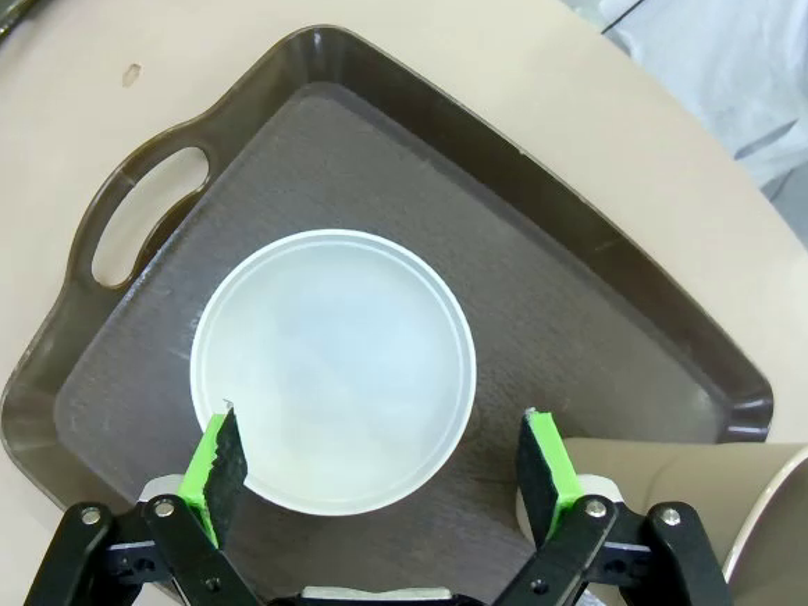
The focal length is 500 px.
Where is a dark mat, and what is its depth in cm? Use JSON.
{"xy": [341, 163], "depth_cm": 26.4}
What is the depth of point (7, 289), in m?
0.231
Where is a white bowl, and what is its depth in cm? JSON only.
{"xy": [333, 363], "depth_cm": 23.3}
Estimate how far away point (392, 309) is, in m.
0.227
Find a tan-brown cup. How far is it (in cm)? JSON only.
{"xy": [743, 524], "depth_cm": 9.6}
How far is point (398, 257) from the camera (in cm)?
21.1
